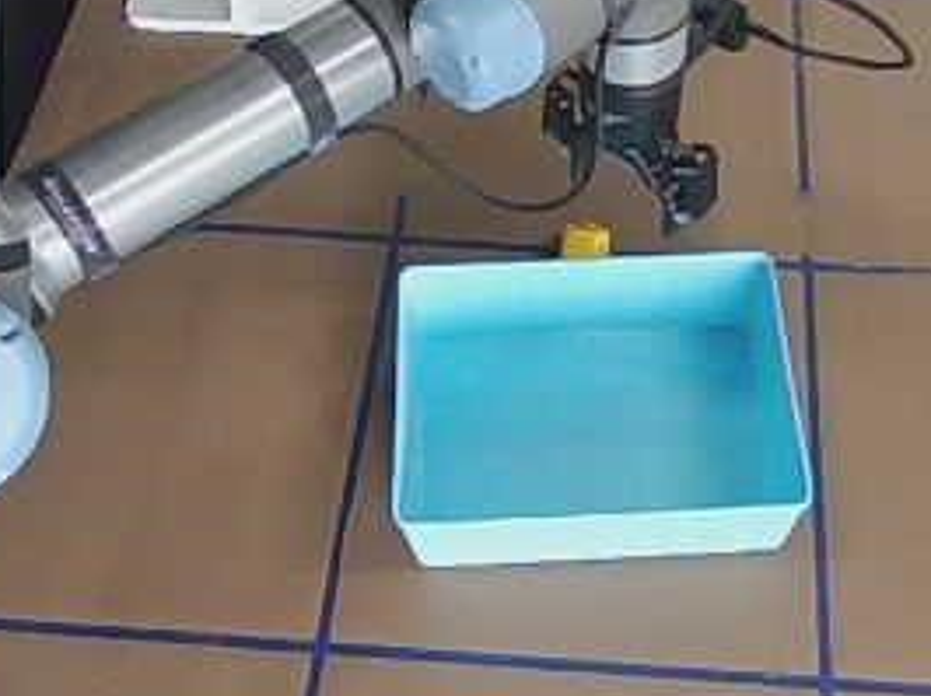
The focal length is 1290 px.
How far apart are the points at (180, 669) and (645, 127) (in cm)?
55.4
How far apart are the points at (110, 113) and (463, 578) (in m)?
0.64
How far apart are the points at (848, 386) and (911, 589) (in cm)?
19.2
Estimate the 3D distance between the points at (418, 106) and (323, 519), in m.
0.47
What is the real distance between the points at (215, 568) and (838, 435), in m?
0.54
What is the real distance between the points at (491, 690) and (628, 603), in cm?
12.9
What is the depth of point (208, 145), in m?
0.80
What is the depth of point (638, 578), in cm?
105.7
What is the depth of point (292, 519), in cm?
108.6
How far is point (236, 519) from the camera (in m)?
1.09
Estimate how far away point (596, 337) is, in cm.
118.6
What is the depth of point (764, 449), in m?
1.12
